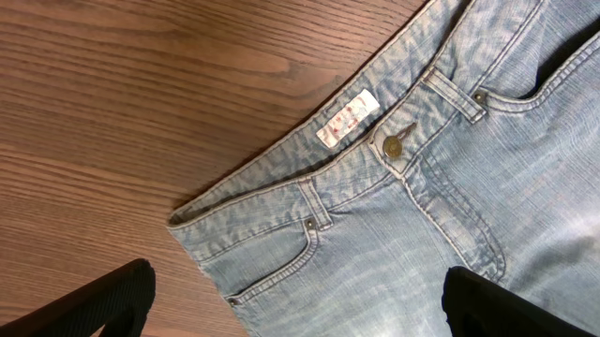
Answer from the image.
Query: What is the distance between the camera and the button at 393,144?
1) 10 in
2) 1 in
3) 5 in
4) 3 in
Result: 1) 10 in
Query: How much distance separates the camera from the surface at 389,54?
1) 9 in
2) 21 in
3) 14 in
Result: 1) 9 in
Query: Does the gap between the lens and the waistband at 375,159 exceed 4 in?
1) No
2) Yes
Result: 2) Yes
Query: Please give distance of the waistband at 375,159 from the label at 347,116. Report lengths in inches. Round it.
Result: 2 in
